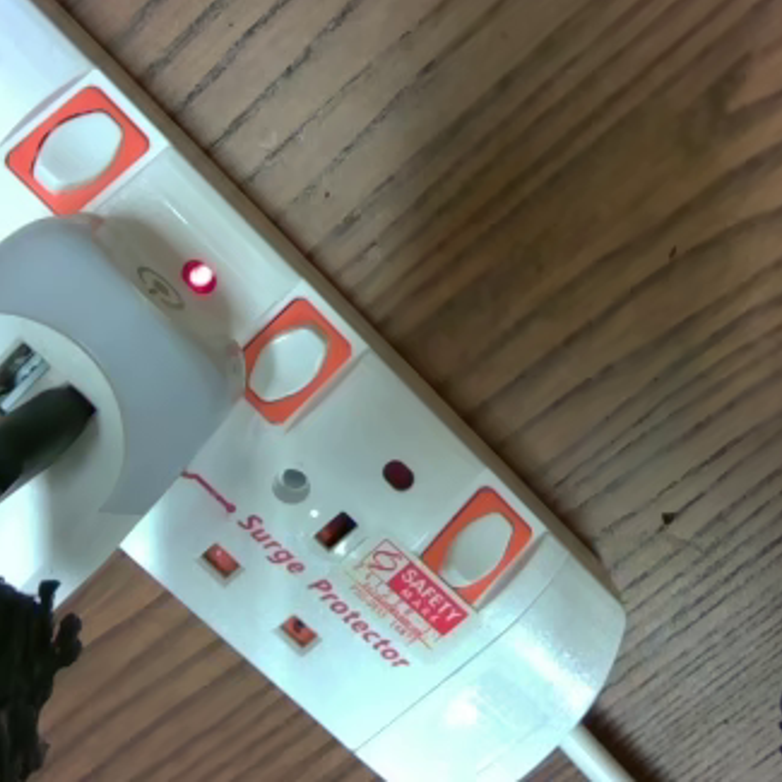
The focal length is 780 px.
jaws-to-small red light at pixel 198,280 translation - 0.044 metres to the left / 0.021 metres up / 0.067 metres forward
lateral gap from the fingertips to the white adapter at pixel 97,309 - 0.050 metres to the left
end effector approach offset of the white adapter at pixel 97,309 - 0.035 metres
